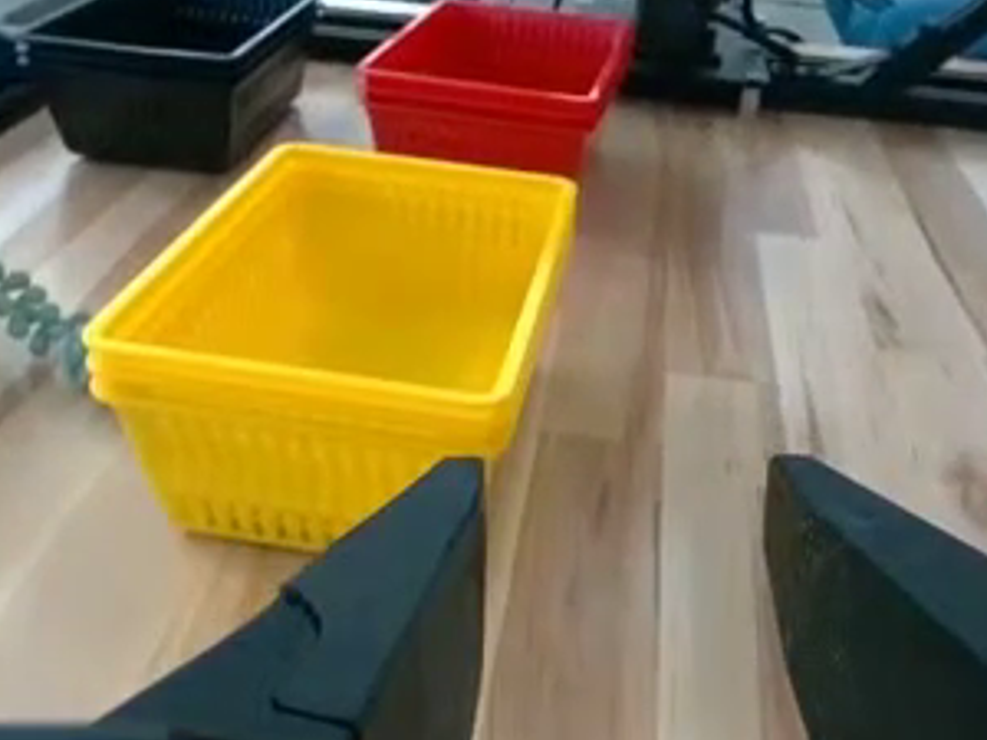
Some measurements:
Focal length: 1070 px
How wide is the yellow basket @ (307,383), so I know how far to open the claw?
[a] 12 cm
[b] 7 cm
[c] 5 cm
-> [a] 12 cm
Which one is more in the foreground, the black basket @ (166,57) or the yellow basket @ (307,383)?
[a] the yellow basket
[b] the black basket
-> [a] the yellow basket
